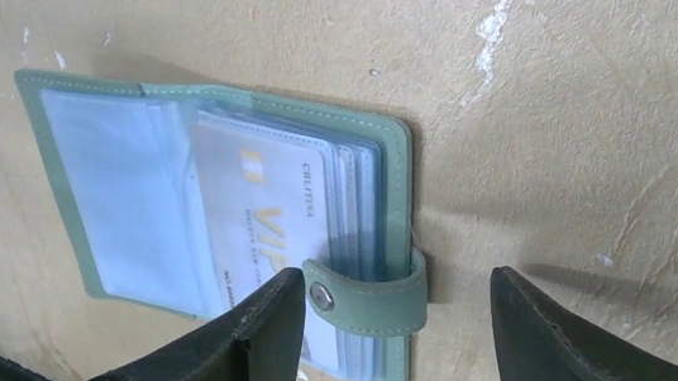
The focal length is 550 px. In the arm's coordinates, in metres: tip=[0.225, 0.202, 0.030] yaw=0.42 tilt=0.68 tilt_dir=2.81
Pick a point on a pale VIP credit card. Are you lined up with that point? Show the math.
Pale VIP credit card: pixel (263, 186)
Going straight down, the gripper lands at: (434, 243)
Offset right in the picture ≈ -0.052 m
Offset up in the picture ≈ 0.013 m
Picture right, in the arm's axes = (cos(yaw), sin(yaw)) = (cos(0.42), sin(0.42)) = (0.913, 0.408)
Picture up, in the arm's axes = (-sin(yaw), cos(yaw)) = (-0.408, 0.913)
Move = offset right * picture right + offset up * picture up = -0.052 * (0.913, 0.408) + 0.013 * (-0.408, 0.913) = (-0.053, -0.009) m
New position = tip + move = (0.225, 0.202) + (-0.053, -0.009) = (0.172, 0.193) m
Distance to move = sqrt((-0.053)^2 + (-0.009)^2) = 0.054 m
Lined up (within 0.02 m)? 0.054 >= 0.02, so no
